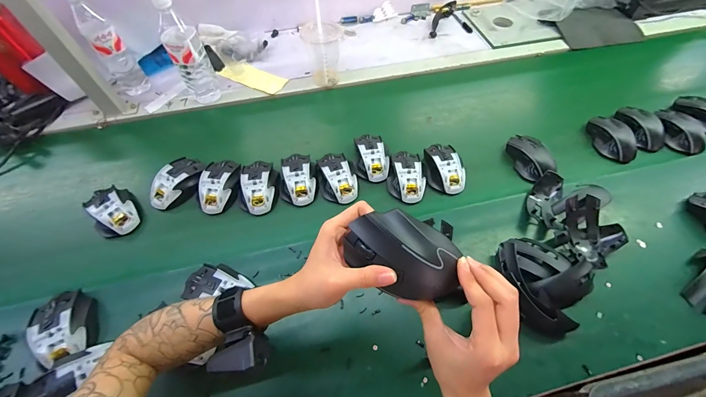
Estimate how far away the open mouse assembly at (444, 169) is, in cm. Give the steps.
Edges: (445, 144), (445, 193)
True size ~ 9.7 cm
Size in the image = 193 - 144 = 49 px
Focal length ~ 300 px
Depth = focal length * true size / size in the image = 300 * 9.7 / 49 = 59.4 cm
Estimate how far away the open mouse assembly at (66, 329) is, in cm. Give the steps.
Edges: (27, 345), (97, 305)
True size ~ 11.8 cm
Size in the image = sqrt((97 - 27)**2 + (345 - 305)**2) = 81 px
Depth = focal length * true size / size in the image = 300 * 11.8 / 81 = 43.7 cm
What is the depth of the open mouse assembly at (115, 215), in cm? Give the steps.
Edges: (98, 190), (125, 235)
True size ~ 9.8 cm
Size in the image = sqrt((125 - 98)**2 + (235 - 190)**2) = 52 px
Depth = focal length * true size / size in the image = 300 * 9.8 / 52 = 56.5 cm
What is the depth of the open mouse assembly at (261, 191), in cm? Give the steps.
Edges: (259, 160), (259, 215)
True size ~ 10.6 cm
Size in the image = 215 - 160 = 55 px
Depth = focal length * true size / size in the image = 300 * 10.6 / 55 = 57.8 cm
